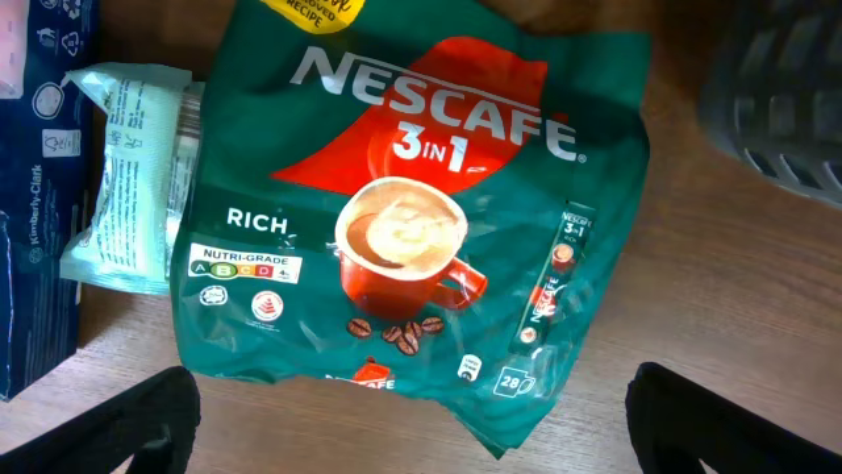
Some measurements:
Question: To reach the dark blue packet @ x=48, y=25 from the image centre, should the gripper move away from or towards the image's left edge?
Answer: towards

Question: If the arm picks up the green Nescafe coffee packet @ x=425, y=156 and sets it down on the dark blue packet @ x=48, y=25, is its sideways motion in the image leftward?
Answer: yes

